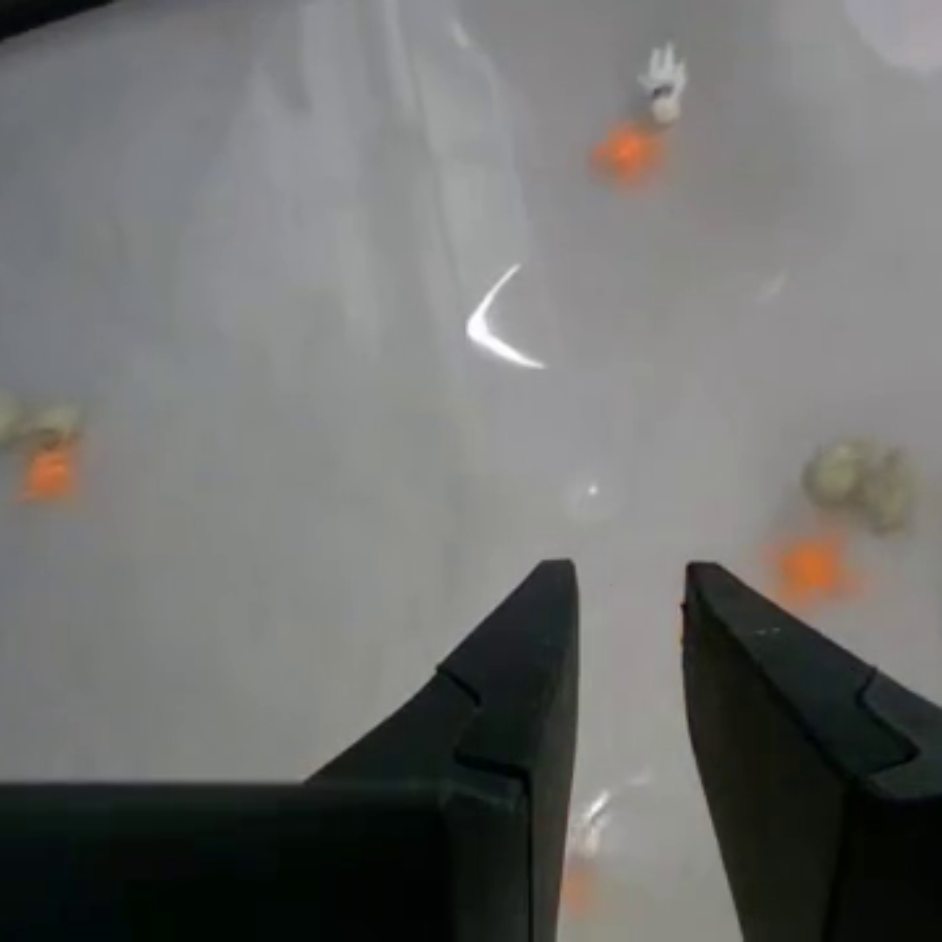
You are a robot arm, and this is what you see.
does the tool need to go right to center on the white skeleton at (665, 69) Answer: Yes
Along the direction of approach, how far does the white skeleton at (665, 69) lie ahead of the tips (cm)? Roughly is fine. Answer: 29
